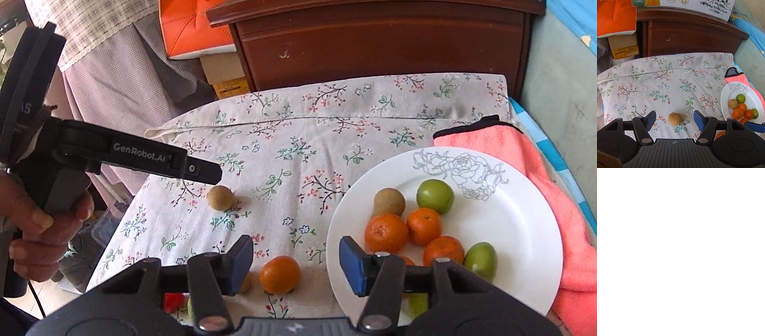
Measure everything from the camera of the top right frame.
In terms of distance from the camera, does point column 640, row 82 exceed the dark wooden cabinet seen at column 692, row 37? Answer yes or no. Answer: no
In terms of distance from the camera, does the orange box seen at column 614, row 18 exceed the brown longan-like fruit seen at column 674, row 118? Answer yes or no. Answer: yes
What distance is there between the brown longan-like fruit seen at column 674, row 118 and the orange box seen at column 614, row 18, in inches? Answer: Close to 14.3 inches.
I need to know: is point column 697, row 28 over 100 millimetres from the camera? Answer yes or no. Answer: yes
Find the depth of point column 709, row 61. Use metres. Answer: Estimated at 0.349 metres.
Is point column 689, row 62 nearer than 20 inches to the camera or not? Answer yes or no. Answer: yes
